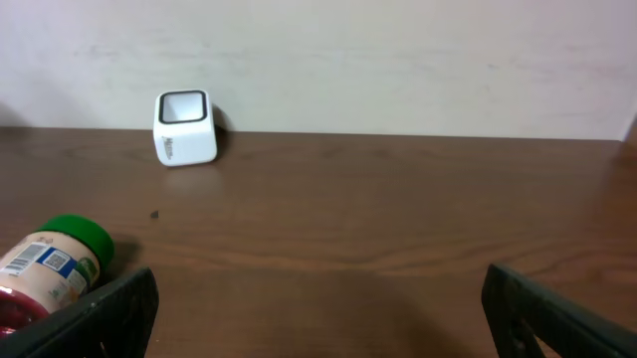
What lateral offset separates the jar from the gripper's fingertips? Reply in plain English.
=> The lateral shift required before the jaws line up with the jar is 20.1 cm left.
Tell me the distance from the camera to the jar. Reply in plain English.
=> The distance between the lens and the jar is 24.3 cm.
